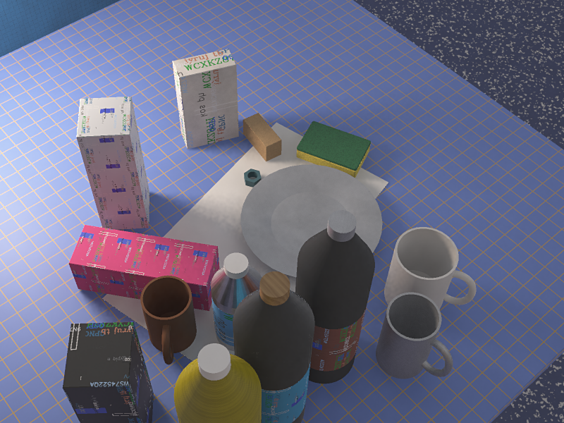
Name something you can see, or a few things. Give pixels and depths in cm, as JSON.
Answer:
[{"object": "mug", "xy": [412, 323], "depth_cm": 103.2}, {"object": "box", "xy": [114, 161], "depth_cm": 103.3}]

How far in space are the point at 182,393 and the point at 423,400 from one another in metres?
0.397

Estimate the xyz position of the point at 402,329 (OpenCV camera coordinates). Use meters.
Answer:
(0.168, 0.164, 1.050)

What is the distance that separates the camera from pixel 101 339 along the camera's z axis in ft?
2.719

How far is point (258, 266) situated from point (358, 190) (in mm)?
206

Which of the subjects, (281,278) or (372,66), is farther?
(372,66)

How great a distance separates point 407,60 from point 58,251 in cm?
71.4

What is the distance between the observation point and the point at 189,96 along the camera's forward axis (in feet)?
3.831

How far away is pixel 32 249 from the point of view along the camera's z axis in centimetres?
113.4

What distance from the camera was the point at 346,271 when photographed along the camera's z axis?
818mm

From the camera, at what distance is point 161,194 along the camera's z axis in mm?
1202

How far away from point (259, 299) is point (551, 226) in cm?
61.4

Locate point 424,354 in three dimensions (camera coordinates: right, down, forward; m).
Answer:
(0.183, 0.185, 0.976)

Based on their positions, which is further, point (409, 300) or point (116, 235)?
point (116, 235)

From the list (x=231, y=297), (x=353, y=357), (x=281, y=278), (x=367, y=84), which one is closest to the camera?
(x=281, y=278)

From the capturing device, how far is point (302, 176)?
1212mm

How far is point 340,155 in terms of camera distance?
122.4cm

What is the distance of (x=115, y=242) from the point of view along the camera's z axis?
3.479 feet
